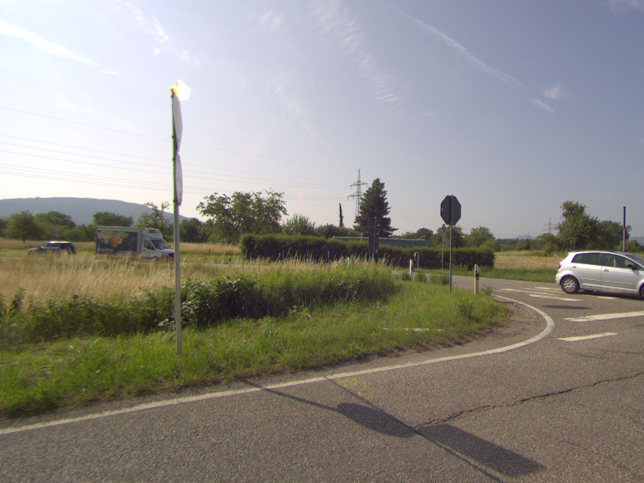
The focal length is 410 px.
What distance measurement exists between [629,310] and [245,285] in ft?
31.4

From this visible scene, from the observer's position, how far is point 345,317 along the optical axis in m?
7.38

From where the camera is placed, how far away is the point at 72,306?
650 cm

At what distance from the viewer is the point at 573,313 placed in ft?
31.1

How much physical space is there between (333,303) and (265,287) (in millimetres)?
1953

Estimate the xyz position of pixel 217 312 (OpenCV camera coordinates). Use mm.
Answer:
(-1897, 1240, 7657)

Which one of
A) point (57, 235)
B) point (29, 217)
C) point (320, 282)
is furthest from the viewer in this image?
point (29, 217)

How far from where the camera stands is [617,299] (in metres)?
12.2

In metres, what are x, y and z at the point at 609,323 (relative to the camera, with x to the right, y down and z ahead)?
(6.01, 1.65, 8.21)

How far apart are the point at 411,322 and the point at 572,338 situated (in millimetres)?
2701

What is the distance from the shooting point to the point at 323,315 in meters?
7.25

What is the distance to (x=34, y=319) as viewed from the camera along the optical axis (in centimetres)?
626

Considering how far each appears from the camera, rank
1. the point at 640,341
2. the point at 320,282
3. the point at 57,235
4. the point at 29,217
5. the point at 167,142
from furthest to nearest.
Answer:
1. the point at 29,217
2. the point at 57,235
3. the point at 320,282
4. the point at 640,341
5. the point at 167,142

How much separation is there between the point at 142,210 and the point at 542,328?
5576 centimetres

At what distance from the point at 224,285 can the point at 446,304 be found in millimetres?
4686

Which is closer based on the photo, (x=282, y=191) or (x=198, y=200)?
(x=198, y=200)

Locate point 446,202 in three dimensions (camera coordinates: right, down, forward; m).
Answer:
(3.96, -1.19, 12.85)

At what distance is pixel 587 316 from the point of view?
29.8 ft

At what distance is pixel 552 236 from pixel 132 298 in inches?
2523

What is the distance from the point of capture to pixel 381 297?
1048cm

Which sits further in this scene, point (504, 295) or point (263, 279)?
point (504, 295)

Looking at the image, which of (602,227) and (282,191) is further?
(282,191)

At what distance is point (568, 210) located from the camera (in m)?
59.4
